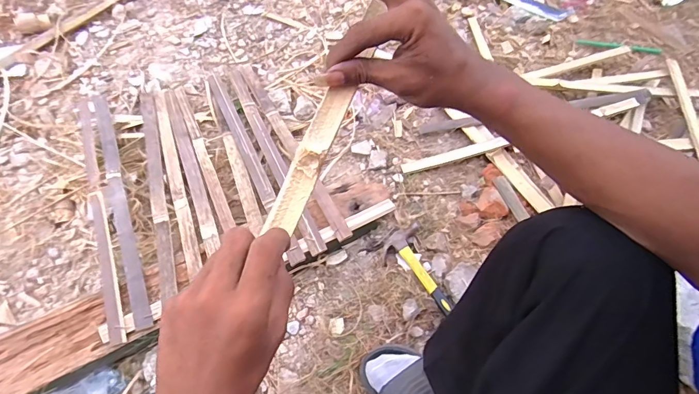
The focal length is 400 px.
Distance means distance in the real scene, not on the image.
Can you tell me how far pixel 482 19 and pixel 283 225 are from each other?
1.074m

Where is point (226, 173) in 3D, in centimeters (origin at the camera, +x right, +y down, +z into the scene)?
(-26.1, -4.9, 85.6)

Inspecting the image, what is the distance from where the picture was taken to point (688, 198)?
0.270 m

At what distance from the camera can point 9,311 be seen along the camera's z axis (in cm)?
71.8

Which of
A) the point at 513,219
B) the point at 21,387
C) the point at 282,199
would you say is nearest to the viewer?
the point at 282,199

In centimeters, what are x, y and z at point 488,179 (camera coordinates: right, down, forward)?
(29.1, -3.6, 84.9)

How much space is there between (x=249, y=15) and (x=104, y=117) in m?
0.472

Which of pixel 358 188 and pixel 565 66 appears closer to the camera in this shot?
pixel 358 188

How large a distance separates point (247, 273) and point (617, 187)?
258mm

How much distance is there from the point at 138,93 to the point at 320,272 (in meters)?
0.611

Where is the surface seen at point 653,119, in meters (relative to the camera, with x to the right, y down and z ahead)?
(0.722, -0.184, 0.961)

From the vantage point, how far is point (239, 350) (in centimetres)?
24.0

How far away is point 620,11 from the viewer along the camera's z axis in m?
1.200

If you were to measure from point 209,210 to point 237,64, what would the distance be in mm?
439

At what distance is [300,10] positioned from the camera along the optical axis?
43.82 inches

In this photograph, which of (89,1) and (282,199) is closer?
(282,199)

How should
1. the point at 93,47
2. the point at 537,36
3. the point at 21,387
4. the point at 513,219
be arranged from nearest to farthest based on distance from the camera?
the point at 21,387
the point at 513,219
the point at 93,47
the point at 537,36

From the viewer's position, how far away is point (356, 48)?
0.971ft

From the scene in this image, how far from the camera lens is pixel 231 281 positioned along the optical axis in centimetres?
24.6

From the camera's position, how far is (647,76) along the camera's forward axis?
0.978 metres

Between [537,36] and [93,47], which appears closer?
[93,47]

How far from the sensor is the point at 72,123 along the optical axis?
0.898m

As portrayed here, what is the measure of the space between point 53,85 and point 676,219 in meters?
1.178
